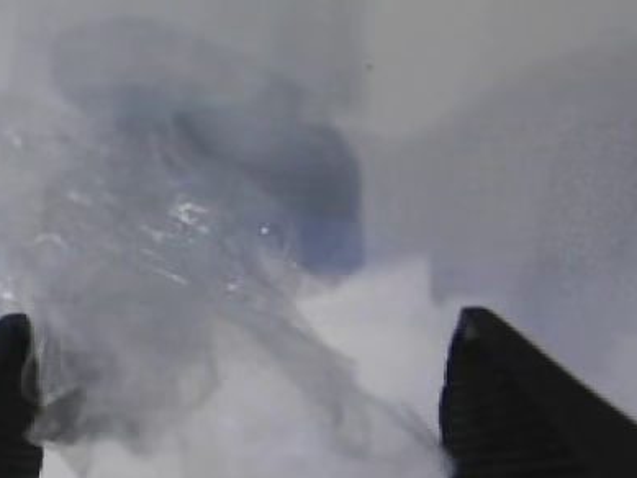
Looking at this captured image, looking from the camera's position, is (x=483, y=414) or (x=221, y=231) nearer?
(x=483, y=414)

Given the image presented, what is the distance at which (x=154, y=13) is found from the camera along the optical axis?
0.421 ft

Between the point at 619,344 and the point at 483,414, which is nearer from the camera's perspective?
the point at 483,414

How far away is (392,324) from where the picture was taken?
0.483ft

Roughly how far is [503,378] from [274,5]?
0.068 meters

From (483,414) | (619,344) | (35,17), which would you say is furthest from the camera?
(619,344)

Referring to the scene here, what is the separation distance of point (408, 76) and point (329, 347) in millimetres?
51

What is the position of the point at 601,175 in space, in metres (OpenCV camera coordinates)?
(0.047, -0.011, 0.139)

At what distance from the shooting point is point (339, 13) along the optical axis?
129 mm

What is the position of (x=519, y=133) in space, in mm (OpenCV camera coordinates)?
(33, -18, 136)

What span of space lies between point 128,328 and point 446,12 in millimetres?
75

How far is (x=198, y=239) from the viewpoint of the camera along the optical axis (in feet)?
0.454

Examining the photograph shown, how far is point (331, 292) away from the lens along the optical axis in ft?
0.476

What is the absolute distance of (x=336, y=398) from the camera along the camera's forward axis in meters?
0.149

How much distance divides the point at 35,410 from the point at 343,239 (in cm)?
5.8

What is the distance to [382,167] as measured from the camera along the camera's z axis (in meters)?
0.138

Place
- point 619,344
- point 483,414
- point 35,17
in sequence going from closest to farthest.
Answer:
1. point 483,414
2. point 35,17
3. point 619,344

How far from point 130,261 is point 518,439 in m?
0.071

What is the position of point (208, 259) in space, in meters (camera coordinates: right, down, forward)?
(-0.019, 0.004, 0.140)

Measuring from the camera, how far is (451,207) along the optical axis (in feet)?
0.460

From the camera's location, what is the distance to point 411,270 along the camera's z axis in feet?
0.472

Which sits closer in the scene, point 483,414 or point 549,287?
point 483,414
